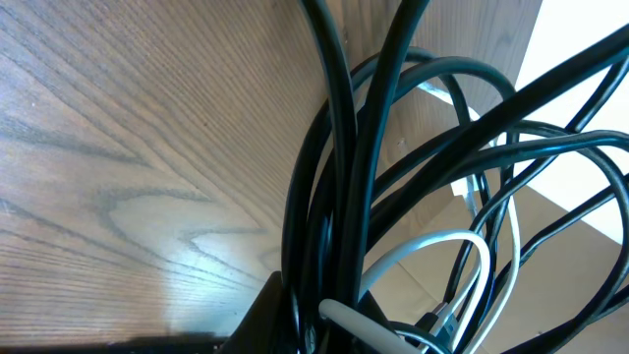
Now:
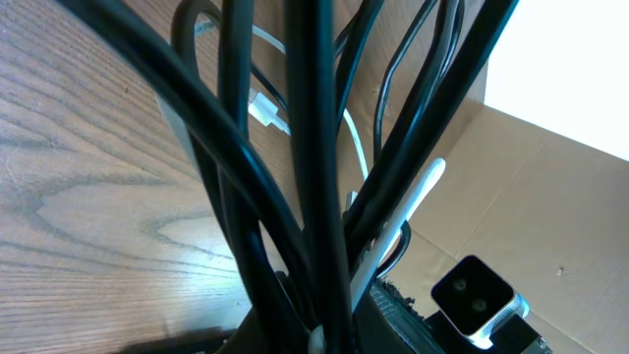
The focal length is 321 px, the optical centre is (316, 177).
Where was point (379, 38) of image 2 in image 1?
[413, 100]
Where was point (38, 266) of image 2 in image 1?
[93, 258]
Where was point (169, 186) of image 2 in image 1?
[212, 204]
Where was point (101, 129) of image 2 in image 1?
[177, 152]
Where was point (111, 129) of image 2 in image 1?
[184, 153]
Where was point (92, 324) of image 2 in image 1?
[114, 314]
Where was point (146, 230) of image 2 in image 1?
[183, 238]
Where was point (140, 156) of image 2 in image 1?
[198, 177]
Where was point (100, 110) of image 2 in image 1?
[181, 138]
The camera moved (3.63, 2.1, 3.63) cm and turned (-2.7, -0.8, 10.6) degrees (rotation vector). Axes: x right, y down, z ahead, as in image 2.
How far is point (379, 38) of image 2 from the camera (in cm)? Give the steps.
Match in image 1: (413, 100)
Lens distortion: small
Corrected for the turn = (413, 100) rotated by (2.7, 0.8, -10.6) degrees = (402, 66)
Parallax in y = 66 - 38 = 28 px
Pixels from centre = 66 - 177 = -111 px
Depth = (focal length · move down - pixels from centre · move ahead) / parallax = (321 · 2.1 - (-111) · 3.63) / 28 = (674.1 - (-402.93)) / 28 = 1077.03 / 28 = 38.5 cm
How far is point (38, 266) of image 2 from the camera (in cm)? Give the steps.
Match in image 1: (93, 258)
Lens distortion: small
Corrected for the turn = (93, 258) rotated by (2.7, 0.8, -10.6) degrees = (119, 280)
Parallax in x = 119 - 38 = 81 px
Pixels from centre = 119 - 316 = -197 px
Depth = (focal length · move right - pixels from centre · move ahead) / parallax = (321 · 3.63 - (-197) · 3.63) / 81 = (1165.23 - (-715.11)) / 81 = 1880.34 / 81 = 23.2 cm
